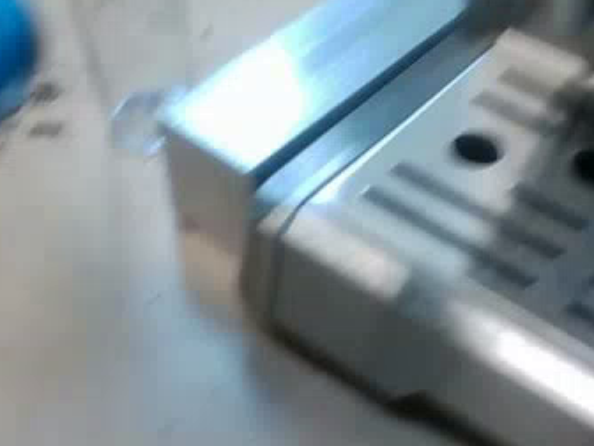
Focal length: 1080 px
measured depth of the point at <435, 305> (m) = 0.33
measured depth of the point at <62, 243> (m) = 0.44
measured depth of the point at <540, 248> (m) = 0.35
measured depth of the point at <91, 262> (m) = 0.43
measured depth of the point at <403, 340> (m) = 0.34
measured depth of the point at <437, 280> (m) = 0.34
